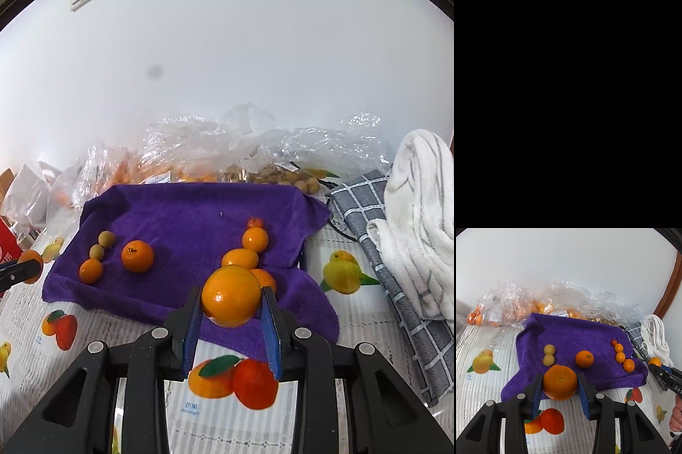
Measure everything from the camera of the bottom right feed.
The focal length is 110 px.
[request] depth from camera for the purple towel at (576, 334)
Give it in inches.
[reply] 12.9 inches.
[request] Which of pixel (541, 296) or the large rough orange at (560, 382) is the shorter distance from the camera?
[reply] Pretty sure it's the large rough orange at (560, 382).
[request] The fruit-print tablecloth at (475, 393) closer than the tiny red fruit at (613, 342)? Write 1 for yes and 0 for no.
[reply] 1
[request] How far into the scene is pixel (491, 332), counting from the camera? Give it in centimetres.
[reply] Depth: 24.1 centimetres.
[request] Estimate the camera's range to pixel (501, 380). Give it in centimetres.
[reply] 17.1 centimetres or so.
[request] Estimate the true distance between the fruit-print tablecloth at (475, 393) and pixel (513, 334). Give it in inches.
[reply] I get 7.1 inches.
